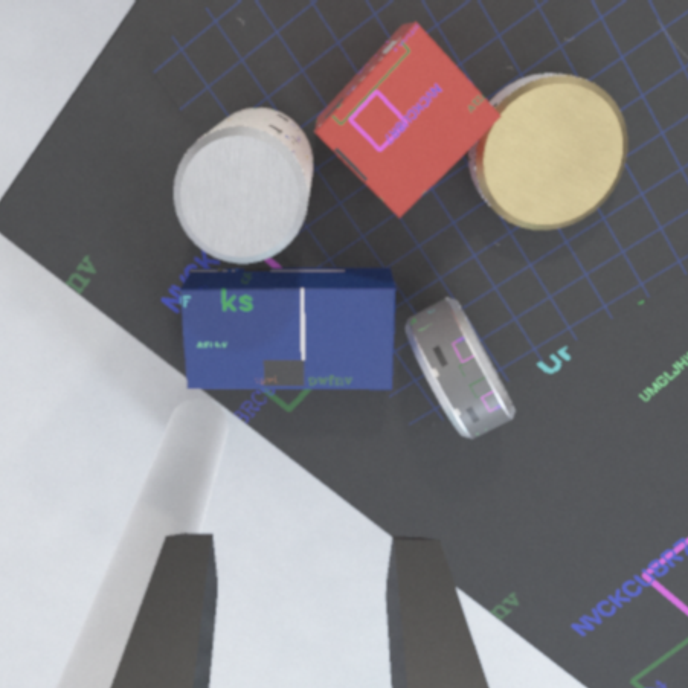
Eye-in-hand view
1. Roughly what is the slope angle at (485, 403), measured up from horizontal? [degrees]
14
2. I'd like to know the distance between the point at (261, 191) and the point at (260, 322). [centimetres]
11.5
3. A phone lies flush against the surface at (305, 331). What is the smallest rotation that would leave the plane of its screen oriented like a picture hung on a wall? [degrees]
90
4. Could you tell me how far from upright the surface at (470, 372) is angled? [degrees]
75
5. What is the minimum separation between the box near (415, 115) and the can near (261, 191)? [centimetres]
1.2
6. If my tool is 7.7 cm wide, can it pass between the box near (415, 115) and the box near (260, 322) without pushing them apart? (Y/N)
N
